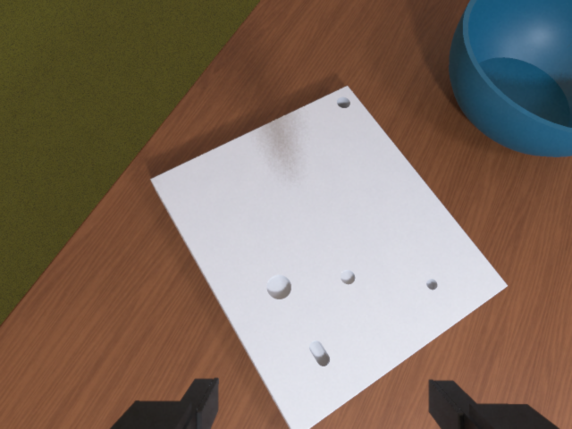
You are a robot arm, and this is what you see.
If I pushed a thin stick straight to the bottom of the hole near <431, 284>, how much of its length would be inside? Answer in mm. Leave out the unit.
5
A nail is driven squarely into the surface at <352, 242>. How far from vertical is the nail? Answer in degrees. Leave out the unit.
0
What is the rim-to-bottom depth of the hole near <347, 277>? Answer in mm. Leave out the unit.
4
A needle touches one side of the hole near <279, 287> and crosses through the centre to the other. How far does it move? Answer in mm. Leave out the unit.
17
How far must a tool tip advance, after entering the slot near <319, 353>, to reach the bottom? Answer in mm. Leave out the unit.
7
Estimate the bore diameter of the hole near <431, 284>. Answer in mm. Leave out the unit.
8
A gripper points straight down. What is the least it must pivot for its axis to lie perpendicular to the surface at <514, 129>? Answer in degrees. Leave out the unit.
84
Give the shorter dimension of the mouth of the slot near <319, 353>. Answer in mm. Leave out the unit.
9
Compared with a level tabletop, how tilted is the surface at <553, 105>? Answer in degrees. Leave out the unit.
0
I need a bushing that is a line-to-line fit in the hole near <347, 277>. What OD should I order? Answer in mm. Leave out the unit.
10
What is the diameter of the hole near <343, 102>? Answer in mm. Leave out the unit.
11
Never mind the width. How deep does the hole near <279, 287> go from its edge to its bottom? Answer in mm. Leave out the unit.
6
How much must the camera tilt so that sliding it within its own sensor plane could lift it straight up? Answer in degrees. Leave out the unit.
67
